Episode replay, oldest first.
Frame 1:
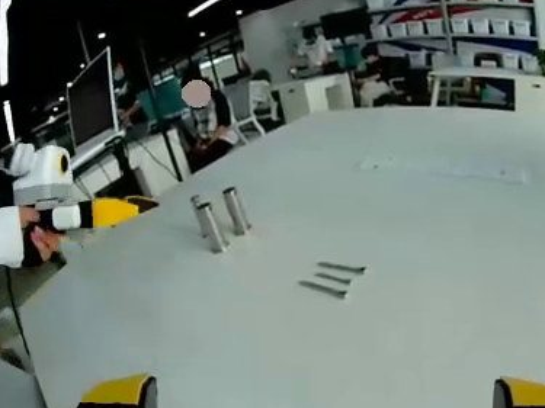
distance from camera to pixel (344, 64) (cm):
361.4
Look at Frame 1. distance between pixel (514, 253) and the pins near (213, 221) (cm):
35.7
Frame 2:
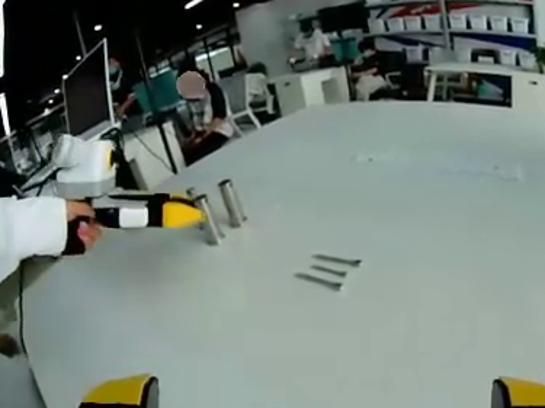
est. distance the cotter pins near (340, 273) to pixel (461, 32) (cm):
508.8
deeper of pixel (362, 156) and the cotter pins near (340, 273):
pixel (362, 156)
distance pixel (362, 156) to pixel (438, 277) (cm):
34.9
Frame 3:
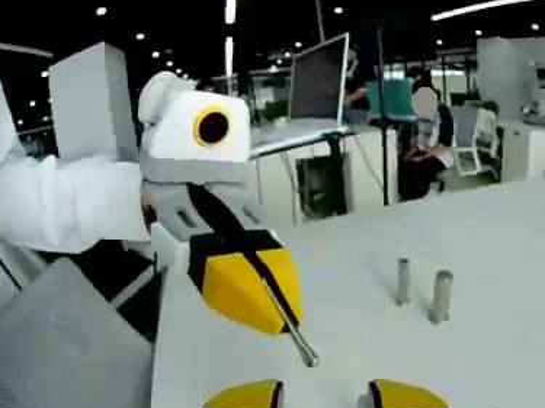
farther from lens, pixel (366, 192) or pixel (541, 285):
pixel (366, 192)
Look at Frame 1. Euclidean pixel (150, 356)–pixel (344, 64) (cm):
401.2
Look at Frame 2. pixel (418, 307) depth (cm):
22.1
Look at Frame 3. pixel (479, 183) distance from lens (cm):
263.6
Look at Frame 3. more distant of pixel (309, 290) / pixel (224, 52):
pixel (224, 52)
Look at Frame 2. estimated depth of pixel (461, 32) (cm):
355.8
